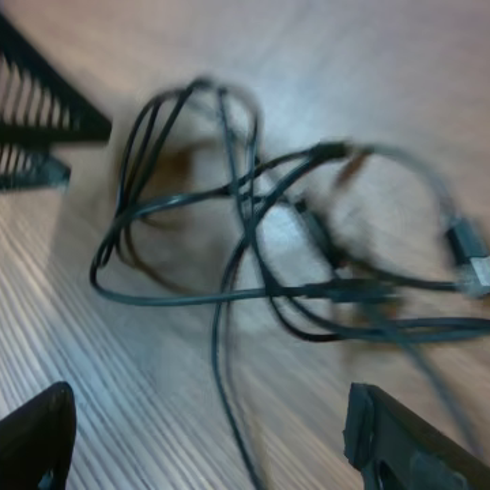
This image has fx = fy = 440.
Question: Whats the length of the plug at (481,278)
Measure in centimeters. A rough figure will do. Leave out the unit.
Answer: 3

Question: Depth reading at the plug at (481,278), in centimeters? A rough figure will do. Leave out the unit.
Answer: 16

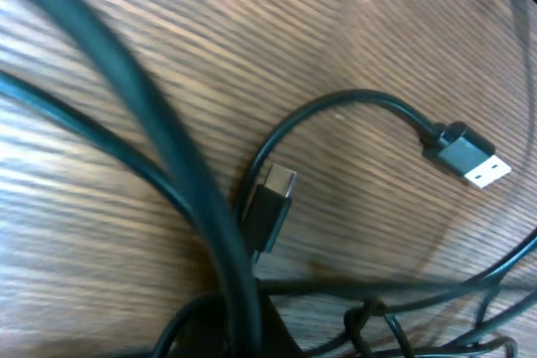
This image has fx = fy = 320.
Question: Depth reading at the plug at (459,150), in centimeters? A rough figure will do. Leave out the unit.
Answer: 11

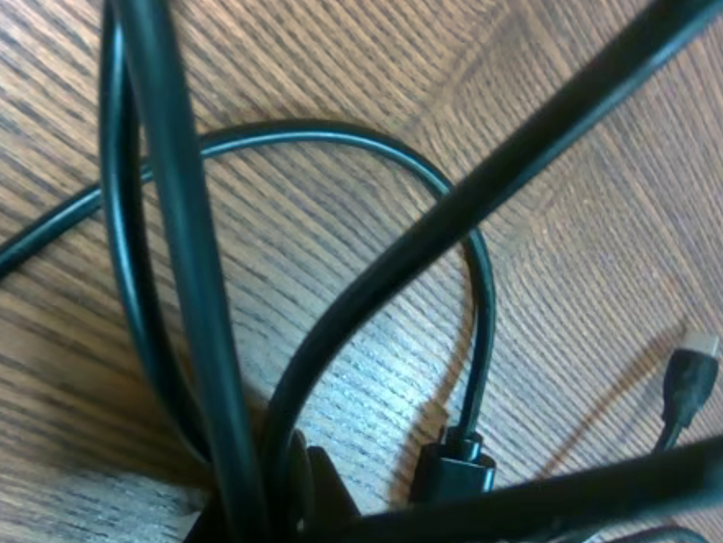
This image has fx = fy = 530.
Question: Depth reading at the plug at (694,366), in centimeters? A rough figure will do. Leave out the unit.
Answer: 15

